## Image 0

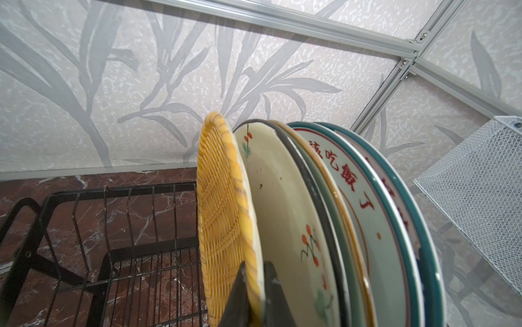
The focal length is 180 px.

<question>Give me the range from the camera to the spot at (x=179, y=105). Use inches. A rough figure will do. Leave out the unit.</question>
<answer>18</answer>
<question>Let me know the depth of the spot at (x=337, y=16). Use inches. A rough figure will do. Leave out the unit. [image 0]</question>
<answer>16</answer>
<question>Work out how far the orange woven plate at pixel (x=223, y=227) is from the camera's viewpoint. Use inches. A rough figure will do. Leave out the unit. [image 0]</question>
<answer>7</answer>
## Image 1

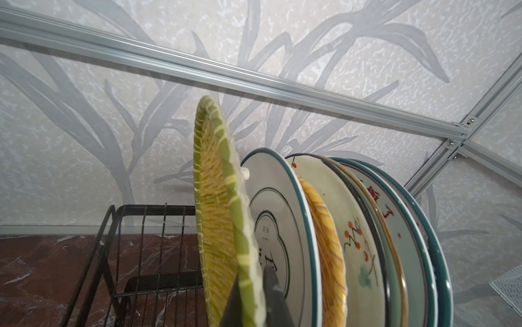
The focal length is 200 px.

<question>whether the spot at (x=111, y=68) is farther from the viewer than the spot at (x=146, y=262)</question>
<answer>no</answer>
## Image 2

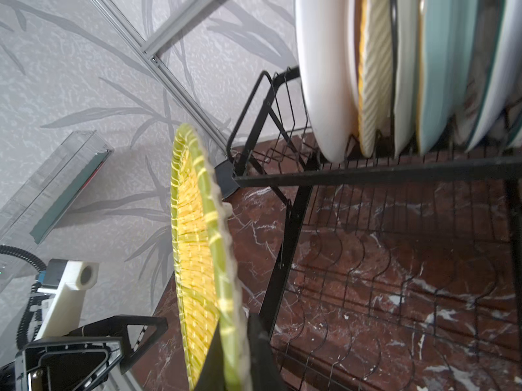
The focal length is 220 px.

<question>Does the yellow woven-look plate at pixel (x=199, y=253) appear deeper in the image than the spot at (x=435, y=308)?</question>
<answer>no</answer>
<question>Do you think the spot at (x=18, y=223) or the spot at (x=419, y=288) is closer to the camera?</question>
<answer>spot at (x=419, y=288)</answer>
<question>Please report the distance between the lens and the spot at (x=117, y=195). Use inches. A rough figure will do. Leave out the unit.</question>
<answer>23</answer>
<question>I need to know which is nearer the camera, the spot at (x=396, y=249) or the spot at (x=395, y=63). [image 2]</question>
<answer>spot at (x=395, y=63)</answer>
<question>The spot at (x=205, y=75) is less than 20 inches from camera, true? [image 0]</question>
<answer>yes</answer>
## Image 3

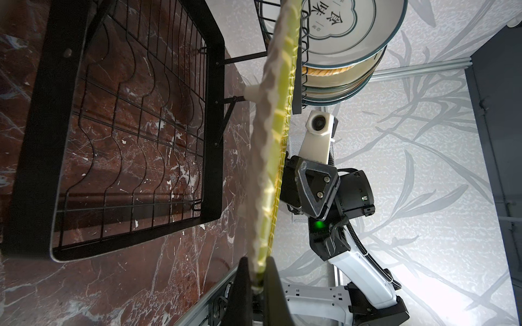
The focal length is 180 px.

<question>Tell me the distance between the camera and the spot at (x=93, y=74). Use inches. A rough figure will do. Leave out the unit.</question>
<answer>9</answer>
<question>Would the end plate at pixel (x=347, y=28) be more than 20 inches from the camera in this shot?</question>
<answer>no</answer>
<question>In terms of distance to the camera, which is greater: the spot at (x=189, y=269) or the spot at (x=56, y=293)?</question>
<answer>spot at (x=189, y=269)</answer>
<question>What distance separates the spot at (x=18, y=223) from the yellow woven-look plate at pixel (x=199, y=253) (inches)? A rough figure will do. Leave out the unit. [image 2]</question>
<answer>22</answer>
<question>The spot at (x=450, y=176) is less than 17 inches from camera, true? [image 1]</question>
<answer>no</answer>
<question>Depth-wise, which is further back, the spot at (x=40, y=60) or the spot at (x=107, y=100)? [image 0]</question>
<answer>spot at (x=107, y=100)</answer>
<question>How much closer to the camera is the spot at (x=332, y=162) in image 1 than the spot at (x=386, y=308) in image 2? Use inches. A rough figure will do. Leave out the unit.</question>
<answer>7</answer>
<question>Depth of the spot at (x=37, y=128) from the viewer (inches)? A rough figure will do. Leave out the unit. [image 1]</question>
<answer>13</answer>
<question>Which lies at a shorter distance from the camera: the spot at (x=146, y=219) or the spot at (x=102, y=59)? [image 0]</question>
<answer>spot at (x=102, y=59)</answer>
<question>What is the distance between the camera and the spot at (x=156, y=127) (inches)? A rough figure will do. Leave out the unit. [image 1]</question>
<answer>15</answer>
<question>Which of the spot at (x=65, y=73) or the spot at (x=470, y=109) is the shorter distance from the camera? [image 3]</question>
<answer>spot at (x=65, y=73)</answer>
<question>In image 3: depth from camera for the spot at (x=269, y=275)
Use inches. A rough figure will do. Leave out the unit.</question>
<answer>3</answer>
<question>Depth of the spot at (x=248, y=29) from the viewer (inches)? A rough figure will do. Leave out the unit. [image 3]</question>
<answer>25</answer>
